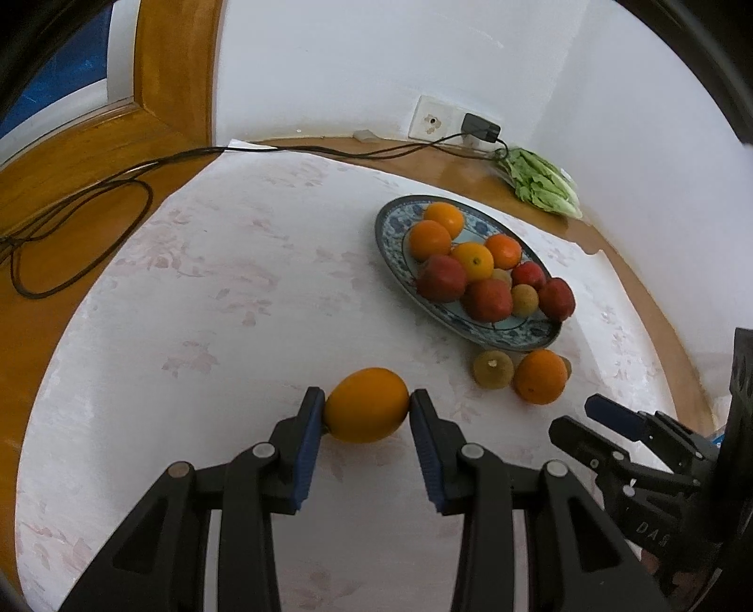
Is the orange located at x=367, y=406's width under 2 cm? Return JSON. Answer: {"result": false}
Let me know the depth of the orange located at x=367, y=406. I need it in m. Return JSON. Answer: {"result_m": 0.109}
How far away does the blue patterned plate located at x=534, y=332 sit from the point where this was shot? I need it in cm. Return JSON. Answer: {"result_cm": 19.3}
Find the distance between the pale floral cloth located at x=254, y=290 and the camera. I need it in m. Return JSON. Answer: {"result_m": 0.167}
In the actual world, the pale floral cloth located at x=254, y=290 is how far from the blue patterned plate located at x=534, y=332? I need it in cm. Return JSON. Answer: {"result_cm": 19.9}
